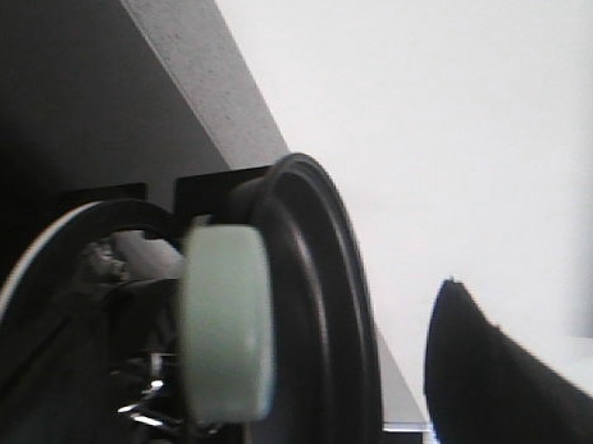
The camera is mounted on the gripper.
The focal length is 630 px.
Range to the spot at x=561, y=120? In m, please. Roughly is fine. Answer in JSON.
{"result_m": 0.47}

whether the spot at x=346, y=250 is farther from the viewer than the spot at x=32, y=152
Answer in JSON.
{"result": true}

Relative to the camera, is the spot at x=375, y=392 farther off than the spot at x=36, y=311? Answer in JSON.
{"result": true}

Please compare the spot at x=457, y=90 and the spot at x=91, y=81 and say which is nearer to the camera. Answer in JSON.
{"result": "spot at x=91, y=81"}

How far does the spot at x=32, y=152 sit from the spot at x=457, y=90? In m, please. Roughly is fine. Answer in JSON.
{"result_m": 0.31}

